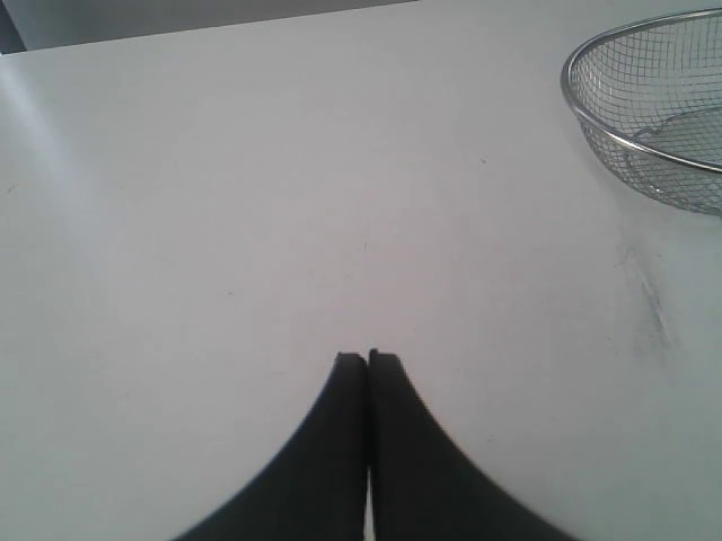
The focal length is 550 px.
The range from the camera to the spot at pixel (676, 367) is 259 millimetres.
From where the picture was taken, the spot at pixel (456, 301) is about 301 millimetres away.
Of the spot at pixel (281, 383) and the spot at pixel (396, 135), the camera is closer to the spot at pixel (281, 383).
The spot at pixel (266, 388) sits 266 millimetres from the camera.
The spot at pixel (314, 285) is at a depth of 317 millimetres.
